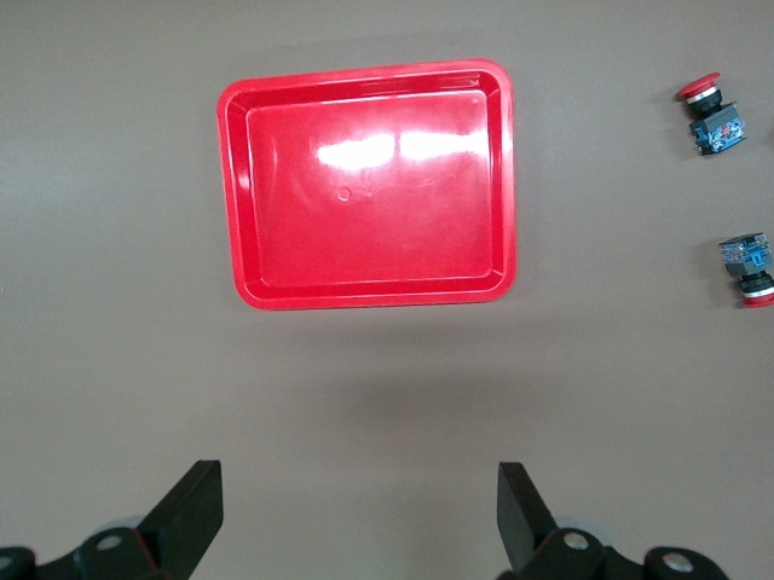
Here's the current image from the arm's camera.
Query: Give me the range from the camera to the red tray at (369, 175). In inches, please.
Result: About 21.8 in
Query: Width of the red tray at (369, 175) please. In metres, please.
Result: About 0.332 m
